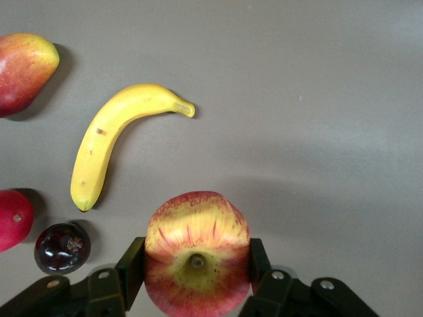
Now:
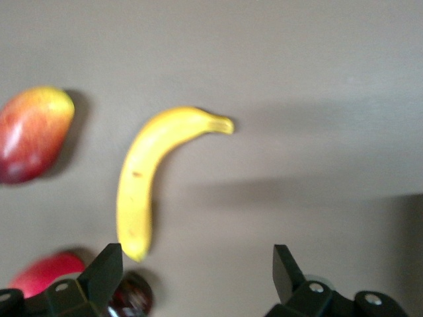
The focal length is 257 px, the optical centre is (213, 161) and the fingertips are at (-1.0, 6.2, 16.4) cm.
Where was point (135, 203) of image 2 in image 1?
[93, 157]
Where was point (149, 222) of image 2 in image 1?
[101, 177]
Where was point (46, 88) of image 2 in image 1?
[37, 36]
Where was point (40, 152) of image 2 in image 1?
[17, 90]
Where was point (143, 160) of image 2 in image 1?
[109, 121]
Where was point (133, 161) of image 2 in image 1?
[101, 120]
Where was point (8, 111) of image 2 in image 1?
out of view
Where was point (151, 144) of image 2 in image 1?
[120, 108]
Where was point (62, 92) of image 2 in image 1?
[51, 43]
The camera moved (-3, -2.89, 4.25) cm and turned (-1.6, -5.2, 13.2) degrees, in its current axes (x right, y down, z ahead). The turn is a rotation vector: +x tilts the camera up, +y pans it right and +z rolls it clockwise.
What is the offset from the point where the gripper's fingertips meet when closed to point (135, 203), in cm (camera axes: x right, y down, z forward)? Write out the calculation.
Match in image 1: (93, 157)
Lens distortion: small
Without the rotation = (93, 157) rotated by (1.6, 5.2, -13.2) degrees = (122, 174)
Parallax in y = 174 - 203 = -29 px
Pixels from centre = 174 - 161 = 13 px
Depth = (focal length × move down - pixels from centre × move ahead) / parallax = (257 × (-2.89) - 13 × 4.25) / (-29) = (-742.73 - 55.25) / (-29) = -797.98 / (-29) = 27.5 cm
Right of the camera = (x - centre x) × depth / focal length = (135 - 213) × 27.5 / 257 = -8.3 cm
Down from the camera = (y - centre y) × depth / focal length = (203 - 161) × 27.5 / 257 = 4.5 cm
From the fingertips = (right, down, depth) - fingertips = (-8.3, 4.5, 27.5) - (-1.0, 6.2, 16.4) = (-7.3, -1.7, 11.1) cm
Between the fingers? no
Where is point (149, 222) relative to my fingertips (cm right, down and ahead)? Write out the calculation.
Match in image 1: (101, 177)
Lens distortion: small
Without the rotation = (101, 177) rotated by (1.6, 5.2, -13.2) degrees = (133, 191)
Parallax in y = 191 - 222 = -31 px
Pixels from centre = 191 - 161 = 30 px
Depth = (focal length × move down - pixels from centre × move ahead) / parallax = (257 × (-2.89) - 30 × 4.25) / (-31) = (-742.73 - 127.5) / (-31) = -870.23 / (-31) = 28.1 cm
Right of the camera ≈ -7.1 cm
Down from the camera ≈ 6.8 cm
From the fingertips = (right, down, depth) - fingertips = (-7.1, 6.8, 28.1) - (-1.0, 6.2, 16.4) = (-6.1, 0.6, 11.7) cm
Between the fingers? no
